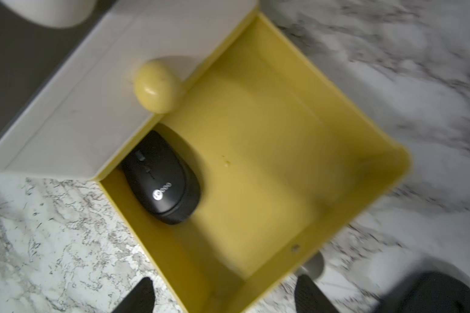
<question>How far should I advance the hand so its fingertips are level with the white drawer seen at x=63, y=120 in m?</question>
<answer>0.043 metres</answer>
<question>What's the hand-relative offset to the yellow drawer seen at x=284, y=156 in m?</question>
<answer>0.064 metres to the right, 0.011 metres up, 0.134 metres forward</answer>
<question>Looking at the image, how far left or right of the fingertips is the white drawer seen at x=63, y=120 in m?</question>
<answer>0.082 metres to the left</answer>
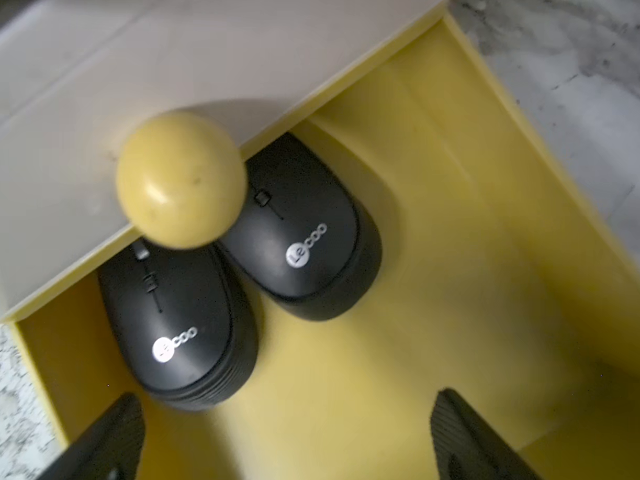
<question>What's the hand-relative offset to the yellow knob in m?</question>
<answer>0.020 metres to the left, 0.064 metres up, 0.002 metres forward</answer>
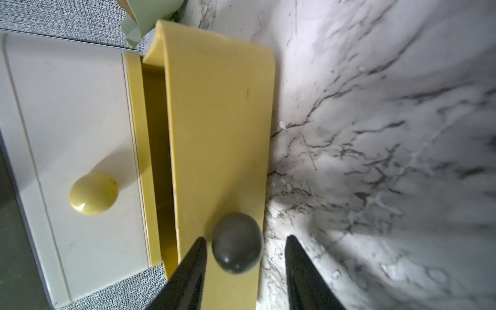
<question>What's the hand-relative offset to the dark knob in m?</question>
<answer>0.003 metres to the left, 0.013 metres up, 0.007 metres back</answer>
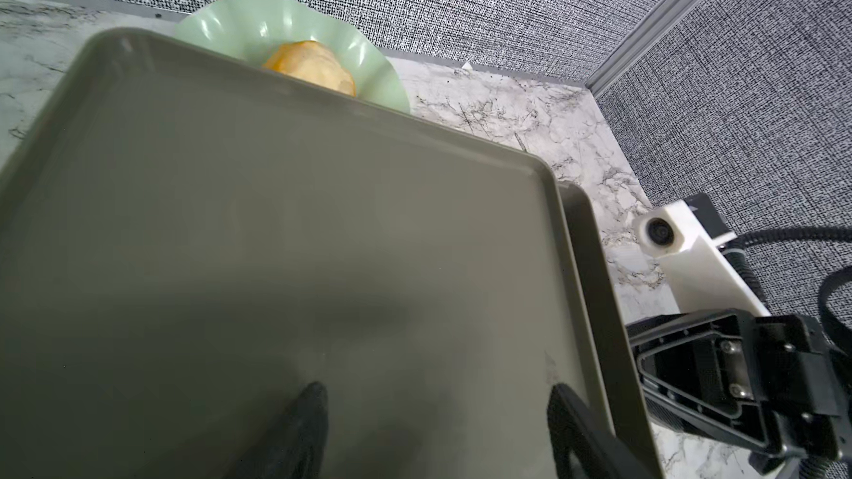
<question>What's the hand-relative offset to the green plate seen at x=219, y=27 in m?</question>
<answer>0.203 metres to the left, 0.099 metres up, 0.294 metres forward</answer>
